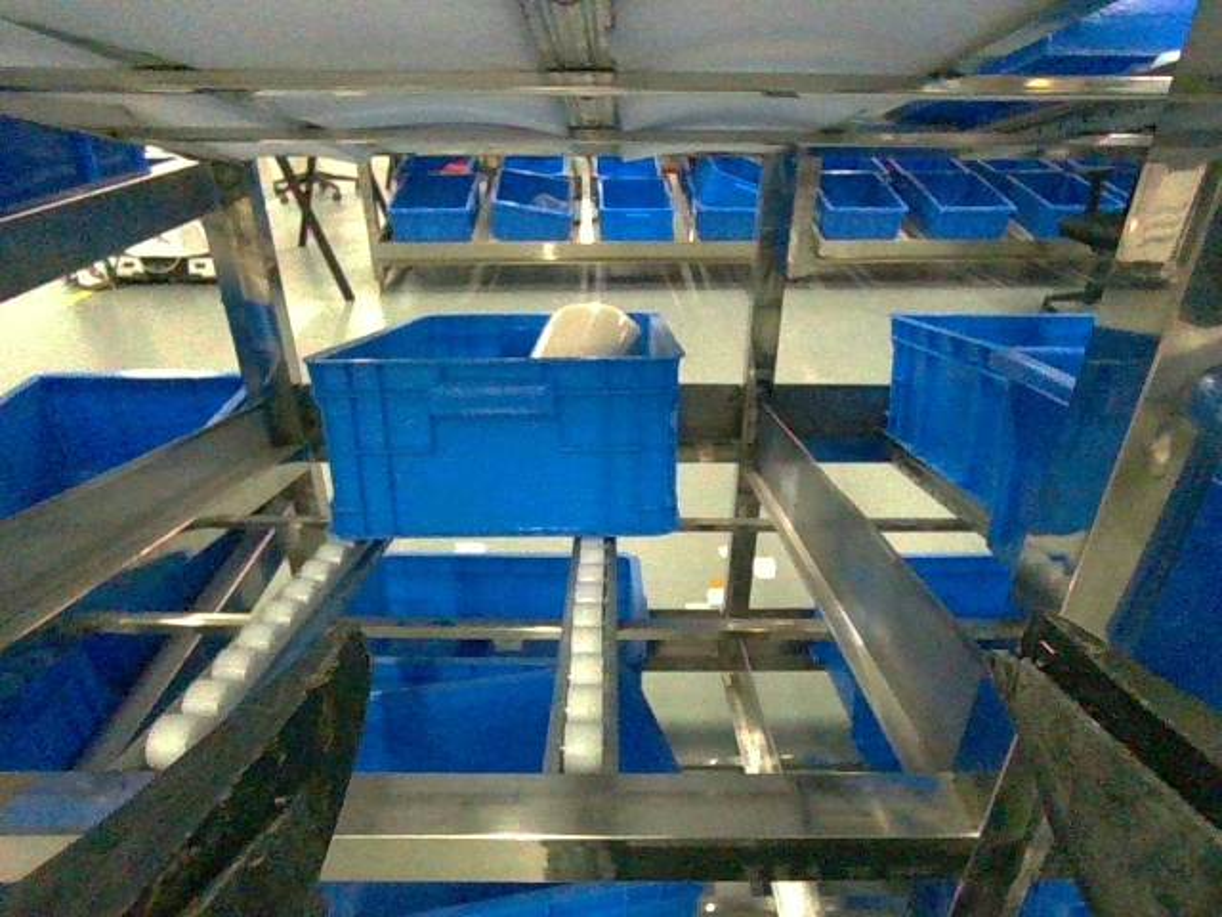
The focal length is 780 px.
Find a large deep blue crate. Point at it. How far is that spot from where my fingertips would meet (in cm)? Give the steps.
Where the fingertips would meet: pixel (697, 652), depth: about 10.0 cm
Large deep blue crate: pixel (461, 434), depth: about 65.6 cm
Forward = object depth - fingertip depth = 65.6 - 10.0 = 55.6 cm
Right of the fingertips: about -15.1 cm
Down from the fingertips: about -5.9 cm
Distance = sqrt(forward^2 + right^2 + down^2) = sqrt(55.6^2 + (-15.1)^2 + (-5.9)^2) = 57.9 cm
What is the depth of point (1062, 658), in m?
0.09
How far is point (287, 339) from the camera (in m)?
1.01
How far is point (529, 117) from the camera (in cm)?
58.1
